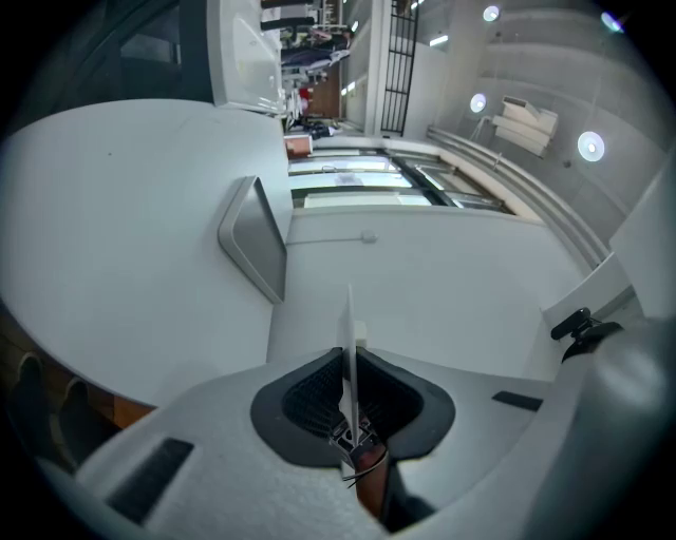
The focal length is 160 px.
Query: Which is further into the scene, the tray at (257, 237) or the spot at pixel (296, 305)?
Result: spot at pixel (296, 305)
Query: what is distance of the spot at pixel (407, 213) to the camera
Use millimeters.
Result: 1195
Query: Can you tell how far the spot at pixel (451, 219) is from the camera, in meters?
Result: 1.193
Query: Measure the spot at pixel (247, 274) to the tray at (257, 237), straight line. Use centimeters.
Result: 12.0
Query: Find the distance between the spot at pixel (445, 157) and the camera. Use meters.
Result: 3.226
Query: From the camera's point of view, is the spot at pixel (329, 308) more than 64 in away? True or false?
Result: False
